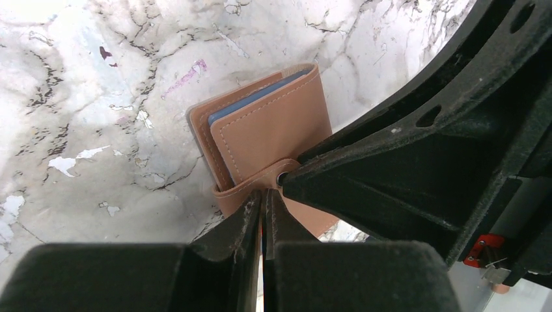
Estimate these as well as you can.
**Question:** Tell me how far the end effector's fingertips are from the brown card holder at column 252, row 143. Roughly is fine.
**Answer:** 29 mm

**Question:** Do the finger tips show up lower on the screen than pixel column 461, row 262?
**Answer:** no

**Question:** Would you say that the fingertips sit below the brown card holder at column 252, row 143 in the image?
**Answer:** yes

